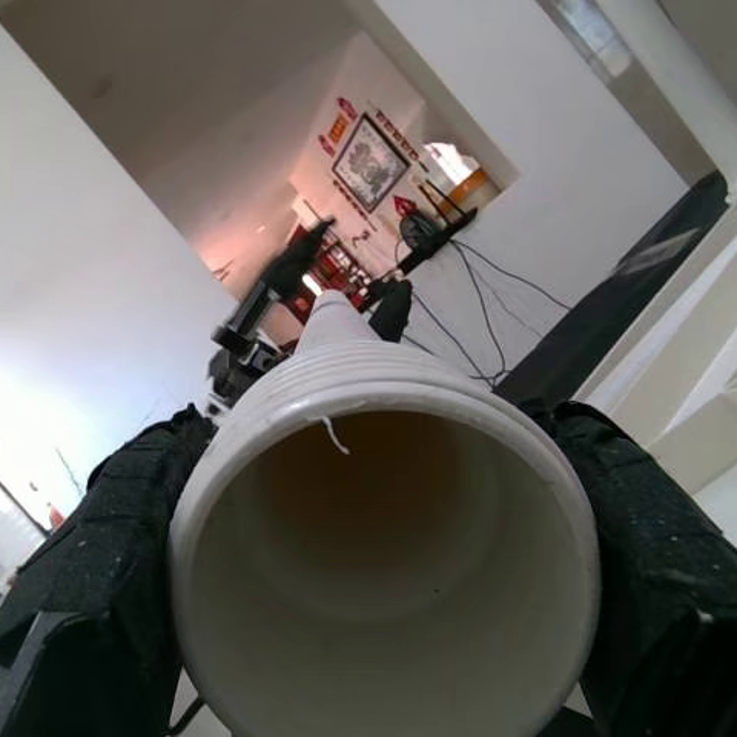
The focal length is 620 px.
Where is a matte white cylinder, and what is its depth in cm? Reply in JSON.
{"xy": [398, 587], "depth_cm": 9.9}
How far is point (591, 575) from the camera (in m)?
0.065
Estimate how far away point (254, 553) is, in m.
0.095
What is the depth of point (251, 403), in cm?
7.5
